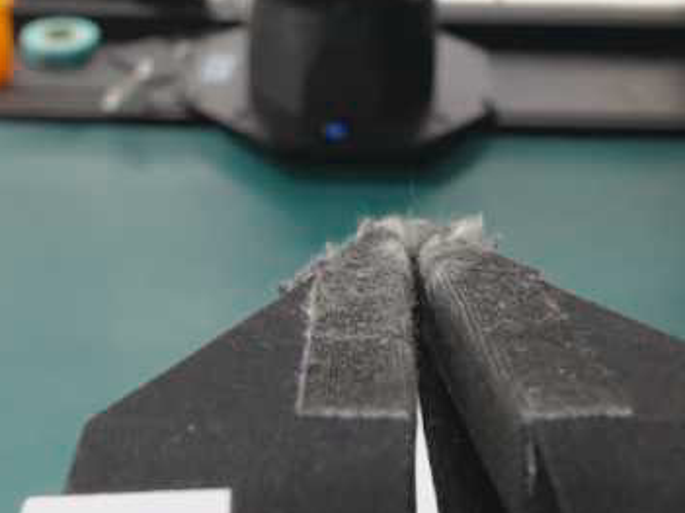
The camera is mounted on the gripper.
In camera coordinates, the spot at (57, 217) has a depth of 703 millimeters.
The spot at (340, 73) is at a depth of 768 millimeters.
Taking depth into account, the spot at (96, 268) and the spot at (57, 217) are 57 millimeters apart.
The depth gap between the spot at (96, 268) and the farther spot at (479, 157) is 125 millimeters.
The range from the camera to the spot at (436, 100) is 810 millimeters.
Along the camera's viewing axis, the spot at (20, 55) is 874 millimeters out.
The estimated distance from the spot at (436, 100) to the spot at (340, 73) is 75 millimeters.
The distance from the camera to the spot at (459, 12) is 942 millimeters.
